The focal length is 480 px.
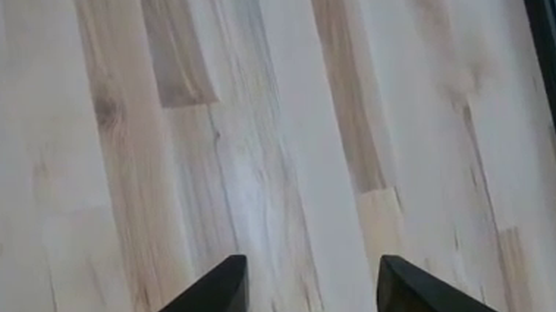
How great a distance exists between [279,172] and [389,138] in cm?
10.0

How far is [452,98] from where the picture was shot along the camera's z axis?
0.420m

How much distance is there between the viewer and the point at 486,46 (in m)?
0.445

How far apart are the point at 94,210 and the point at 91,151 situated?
38 mm

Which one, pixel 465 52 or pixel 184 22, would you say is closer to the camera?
pixel 184 22

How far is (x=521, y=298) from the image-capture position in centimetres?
40.5

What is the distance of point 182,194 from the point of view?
0.323m

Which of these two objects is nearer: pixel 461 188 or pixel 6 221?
pixel 6 221

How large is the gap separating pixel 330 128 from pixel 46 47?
207 millimetres

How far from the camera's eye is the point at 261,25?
369 mm

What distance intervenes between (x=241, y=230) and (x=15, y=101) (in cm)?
16.8

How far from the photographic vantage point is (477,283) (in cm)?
39.2

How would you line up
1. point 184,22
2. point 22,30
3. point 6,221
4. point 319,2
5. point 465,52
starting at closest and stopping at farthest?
1. point 6,221
2. point 22,30
3. point 184,22
4. point 319,2
5. point 465,52

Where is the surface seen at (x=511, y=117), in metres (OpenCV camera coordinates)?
(0.212, -0.034, 0.439)

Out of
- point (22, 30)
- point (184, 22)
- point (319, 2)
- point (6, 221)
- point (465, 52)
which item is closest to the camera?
point (6, 221)

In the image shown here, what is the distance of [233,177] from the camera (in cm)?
33.8

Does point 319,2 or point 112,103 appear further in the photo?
point 319,2

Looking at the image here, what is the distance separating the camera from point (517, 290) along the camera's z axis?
15.92 inches

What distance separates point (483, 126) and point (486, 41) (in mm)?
81

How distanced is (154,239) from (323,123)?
154 mm

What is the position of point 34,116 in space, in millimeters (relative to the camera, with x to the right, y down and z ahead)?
(-155, -25, 301)

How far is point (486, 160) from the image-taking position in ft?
1.378

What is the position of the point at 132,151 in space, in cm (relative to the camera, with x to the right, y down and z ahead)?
(-9.7, -0.2, 31.7)
